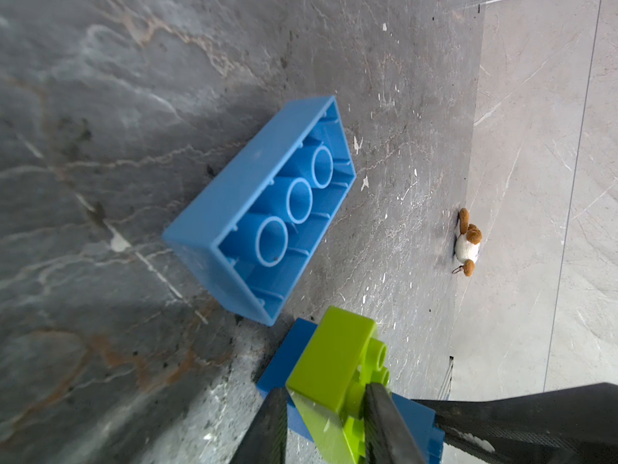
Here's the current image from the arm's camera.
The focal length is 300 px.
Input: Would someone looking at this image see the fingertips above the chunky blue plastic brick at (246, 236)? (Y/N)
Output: N
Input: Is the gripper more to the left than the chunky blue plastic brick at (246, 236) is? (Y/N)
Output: N
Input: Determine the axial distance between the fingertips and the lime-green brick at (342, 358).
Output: approximately 0.5 centimeters
